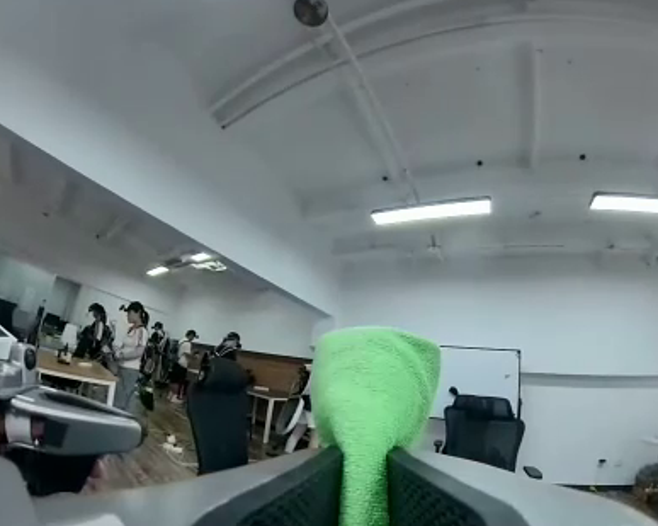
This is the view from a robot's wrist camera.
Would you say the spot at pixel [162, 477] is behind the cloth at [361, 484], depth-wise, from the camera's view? Yes.
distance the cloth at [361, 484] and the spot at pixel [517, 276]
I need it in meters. Approx. 3.74 meters.
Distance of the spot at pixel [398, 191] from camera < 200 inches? Yes.
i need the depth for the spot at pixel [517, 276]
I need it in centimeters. Approx. 289 centimeters.
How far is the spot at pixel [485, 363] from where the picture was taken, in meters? Approx. 2.43 meters.
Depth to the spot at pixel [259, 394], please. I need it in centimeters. Approx. 367 centimeters.
